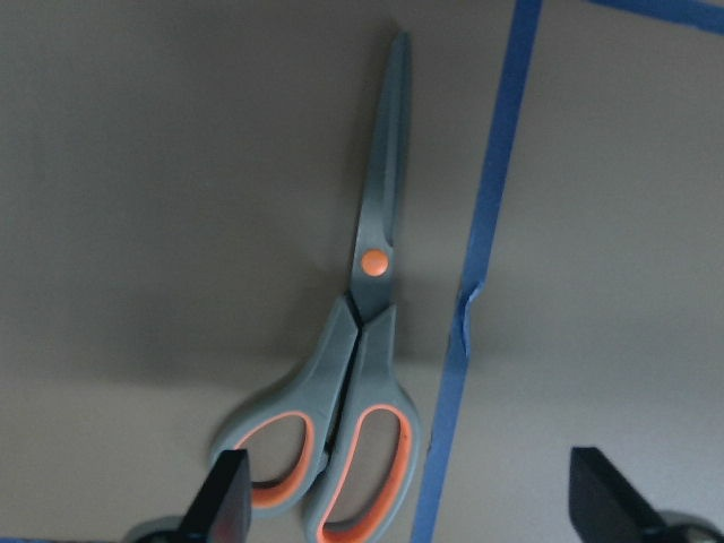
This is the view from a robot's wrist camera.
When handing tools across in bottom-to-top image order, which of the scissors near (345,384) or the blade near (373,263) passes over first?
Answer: The scissors
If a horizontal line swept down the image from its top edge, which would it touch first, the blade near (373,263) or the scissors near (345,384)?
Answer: The blade
